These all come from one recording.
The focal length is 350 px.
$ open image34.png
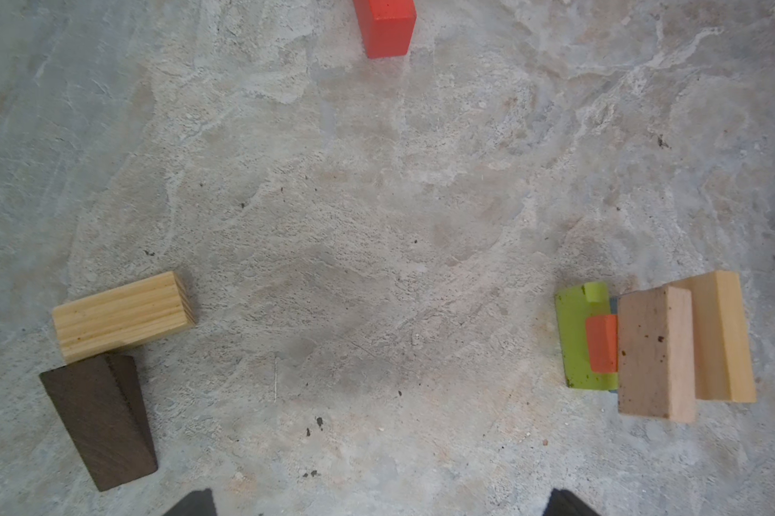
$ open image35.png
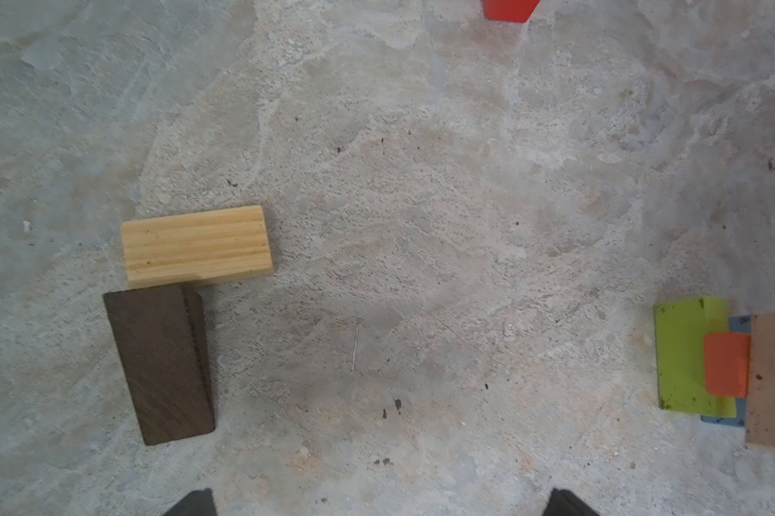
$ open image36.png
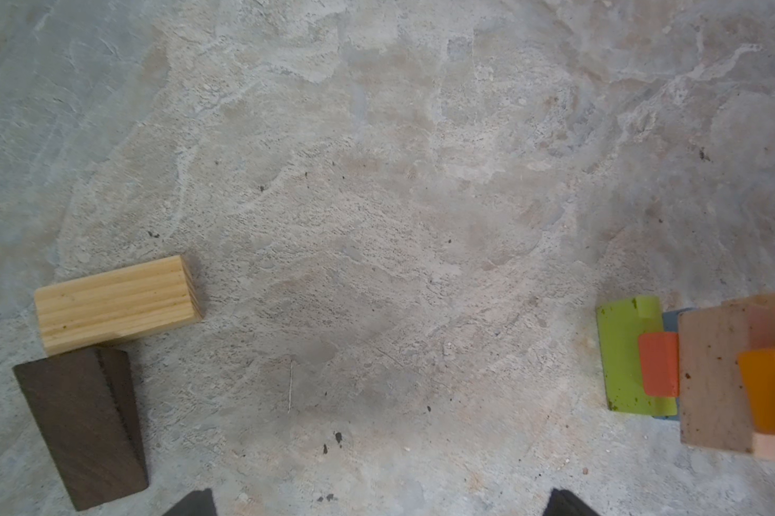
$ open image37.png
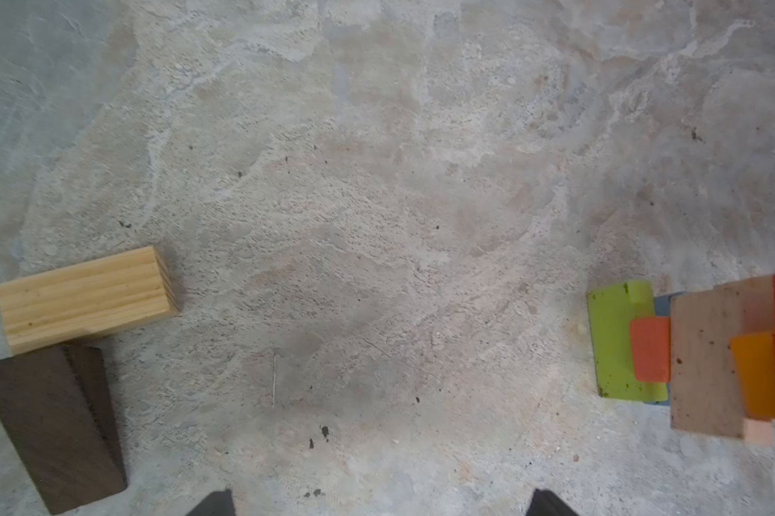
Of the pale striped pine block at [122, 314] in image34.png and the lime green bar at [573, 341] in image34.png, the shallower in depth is the pale striped pine block.
